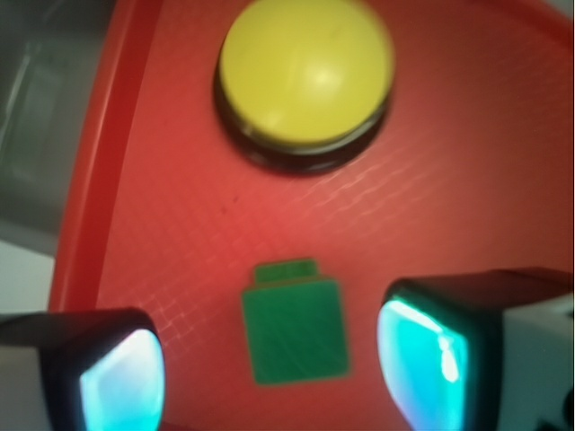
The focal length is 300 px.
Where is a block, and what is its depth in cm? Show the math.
Position in the image: (295, 327)
Endpoints: (246, 327), (343, 315)
Span in pixels = √((343 − 246)² + (327 − 315)²) = 98 px
Actual span ≈ 2.8 cm
Distance = focal length × actual span ÷ span in pixels = 300 × 2.8 ÷ 98 = 8.6 cm
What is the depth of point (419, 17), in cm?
14.7
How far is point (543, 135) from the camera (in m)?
0.142
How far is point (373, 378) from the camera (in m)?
0.138
